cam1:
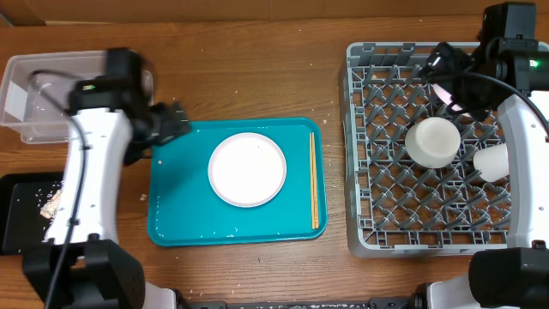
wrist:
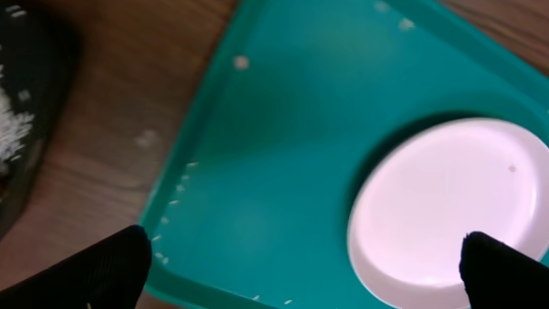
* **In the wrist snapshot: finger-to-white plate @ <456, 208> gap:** 23.7 centimeters
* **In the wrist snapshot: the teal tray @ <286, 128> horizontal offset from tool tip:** left 1.5 centimeters
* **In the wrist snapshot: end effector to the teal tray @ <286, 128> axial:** 15.2 centimeters
